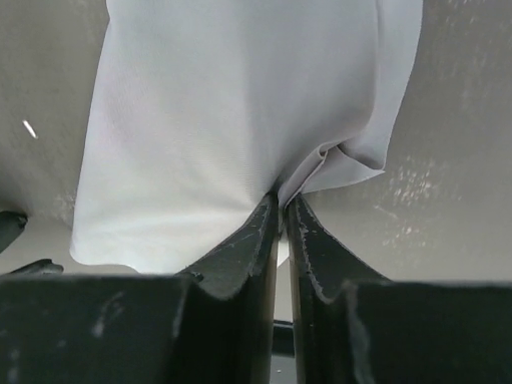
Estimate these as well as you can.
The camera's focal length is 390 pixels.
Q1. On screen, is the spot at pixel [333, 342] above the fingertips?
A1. no

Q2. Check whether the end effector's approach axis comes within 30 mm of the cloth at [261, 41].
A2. no

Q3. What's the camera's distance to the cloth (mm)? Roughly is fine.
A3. ~108 mm

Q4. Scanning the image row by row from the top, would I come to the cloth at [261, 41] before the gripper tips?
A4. yes

